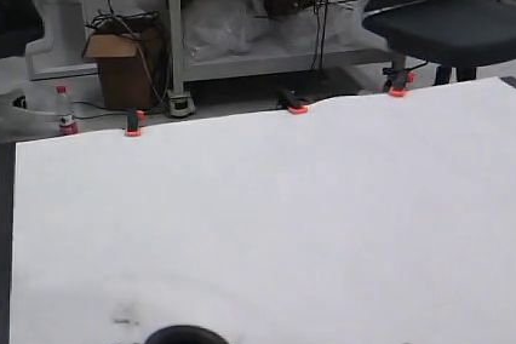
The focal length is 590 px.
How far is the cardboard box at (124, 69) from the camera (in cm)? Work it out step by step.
Actual span ≈ 29.5 cm
Edges: (124, 29), (124, 109)
Span in pixels = 109 − 29 = 80 px
Depth = focal length × actual span / span in pixels = 590 × 29.5 / 80 = 217.6 cm
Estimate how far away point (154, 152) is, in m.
0.622
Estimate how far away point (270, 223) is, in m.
0.504
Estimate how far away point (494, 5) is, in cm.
201.4
